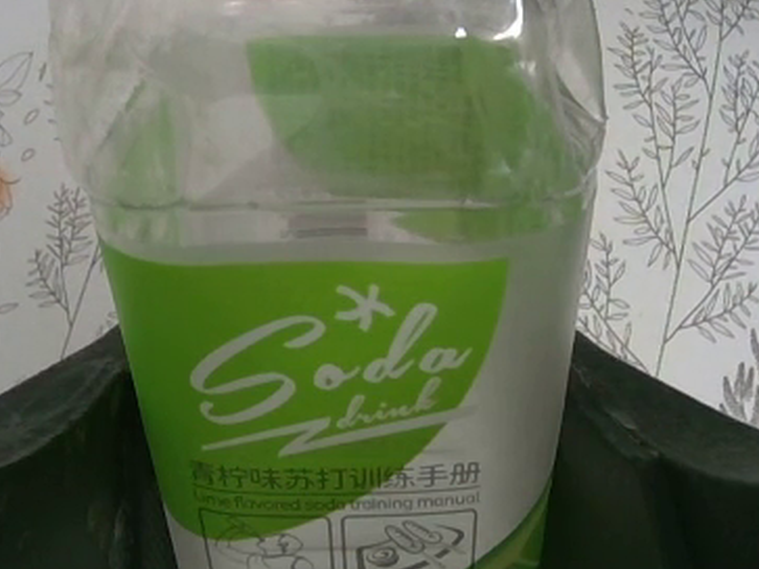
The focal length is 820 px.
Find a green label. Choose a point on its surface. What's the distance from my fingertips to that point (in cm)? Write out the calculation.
Where the fingertips would meet: pixel (354, 299), depth ≈ 14.9 cm
Green label: pixel (279, 367), depth ≈ 8.7 cm
Forward = object depth - fingertip depth = 8.7 - 14.9 = -6.2 cm
Right of the fingertips ≈ -0.8 cm
Down from the fingertips ≈ -0.1 cm
Distance = √(forward² + right² + down²) = √((-6.2)² + (-0.8)² + (-0.1)²) = 6.3 cm
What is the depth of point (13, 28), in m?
0.336
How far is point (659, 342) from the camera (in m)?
0.285
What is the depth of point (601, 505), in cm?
8.1
